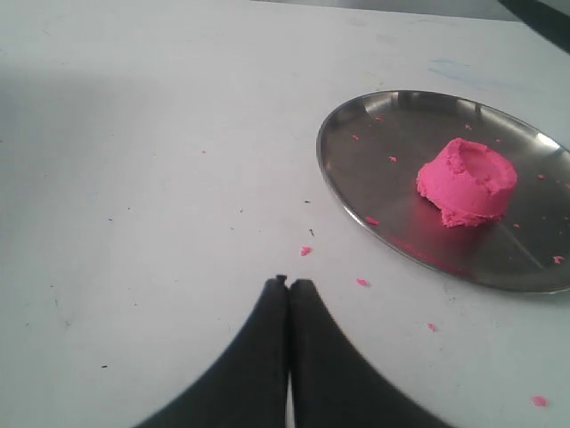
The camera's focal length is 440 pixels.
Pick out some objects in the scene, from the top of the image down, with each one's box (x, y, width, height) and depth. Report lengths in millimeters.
1. dark metal plate: [317, 91, 253, 201]; 413 mm
2. pink kinetic sand: [417, 138, 100, 89]; 334 mm
3. pink kinetic sand: [531, 396, 17, 11]; 247 mm

